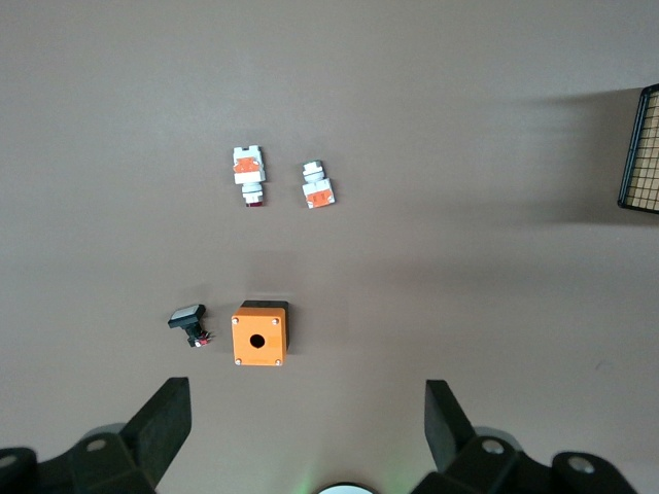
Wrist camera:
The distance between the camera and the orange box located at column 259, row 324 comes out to 566 mm.
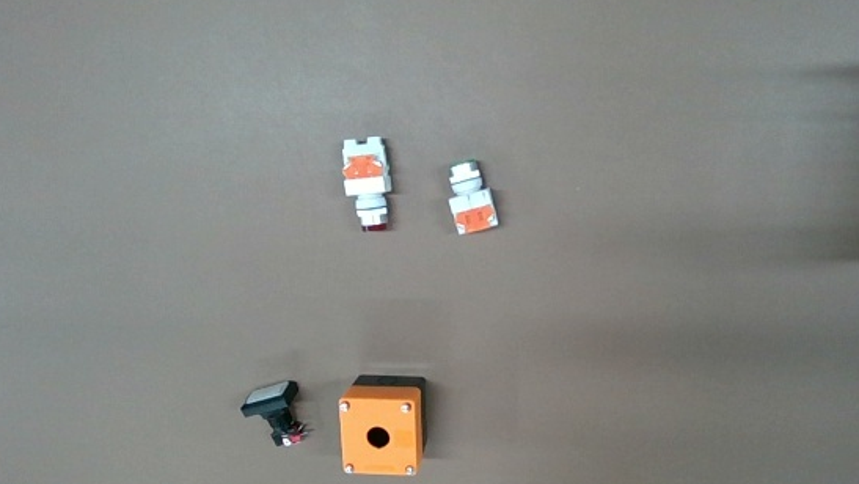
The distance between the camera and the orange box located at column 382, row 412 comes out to 564 mm.
